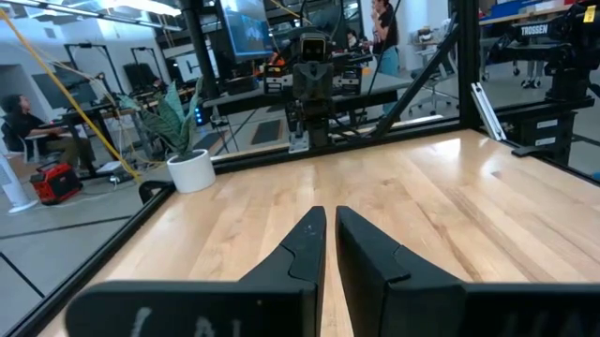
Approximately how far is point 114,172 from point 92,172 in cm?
45.2

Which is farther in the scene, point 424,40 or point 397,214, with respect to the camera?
point 424,40

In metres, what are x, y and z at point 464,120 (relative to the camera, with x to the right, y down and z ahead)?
(0.396, -0.125, 0.737)

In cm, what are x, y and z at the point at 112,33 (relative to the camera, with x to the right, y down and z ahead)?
(-267.7, -195.9, 424.9)

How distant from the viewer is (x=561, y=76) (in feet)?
2.355

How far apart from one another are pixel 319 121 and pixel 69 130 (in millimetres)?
4863

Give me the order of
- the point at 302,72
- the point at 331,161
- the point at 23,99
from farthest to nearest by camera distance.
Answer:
the point at 23,99 > the point at 331,161 > the point at 302,72

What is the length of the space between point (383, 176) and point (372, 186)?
0.046 m

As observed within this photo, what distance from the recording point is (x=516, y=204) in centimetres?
41.1

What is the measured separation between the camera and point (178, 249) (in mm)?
479

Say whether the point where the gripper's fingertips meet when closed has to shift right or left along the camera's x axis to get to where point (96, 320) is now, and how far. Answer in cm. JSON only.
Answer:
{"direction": "left", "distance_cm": 3.5}

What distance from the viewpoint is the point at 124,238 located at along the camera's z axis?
0.534 metres

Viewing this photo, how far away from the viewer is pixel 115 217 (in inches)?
119.83

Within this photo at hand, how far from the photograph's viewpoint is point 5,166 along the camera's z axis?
12.810ft

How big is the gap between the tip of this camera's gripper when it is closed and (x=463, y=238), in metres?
0.326

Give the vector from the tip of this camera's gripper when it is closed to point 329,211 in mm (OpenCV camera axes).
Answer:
(34, 46, 388)

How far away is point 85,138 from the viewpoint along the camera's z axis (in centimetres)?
444.0

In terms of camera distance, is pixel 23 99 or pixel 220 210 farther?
pixel 23 99

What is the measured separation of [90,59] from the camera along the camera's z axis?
13.712 ft

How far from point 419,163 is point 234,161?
0.473 meters

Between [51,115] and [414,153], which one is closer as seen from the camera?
[414,153]

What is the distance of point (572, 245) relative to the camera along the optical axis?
0.322 metres

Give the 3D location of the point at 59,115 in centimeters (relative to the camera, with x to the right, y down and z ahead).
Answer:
(-343.5, -79.3, 424.9)

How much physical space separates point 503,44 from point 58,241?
11.603 ft

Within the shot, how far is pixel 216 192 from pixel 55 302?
339 millimetres

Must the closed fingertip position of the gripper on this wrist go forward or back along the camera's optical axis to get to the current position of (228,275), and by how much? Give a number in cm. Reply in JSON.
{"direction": "forward", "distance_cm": 28.4}

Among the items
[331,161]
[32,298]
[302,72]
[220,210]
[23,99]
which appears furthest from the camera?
[23,99]
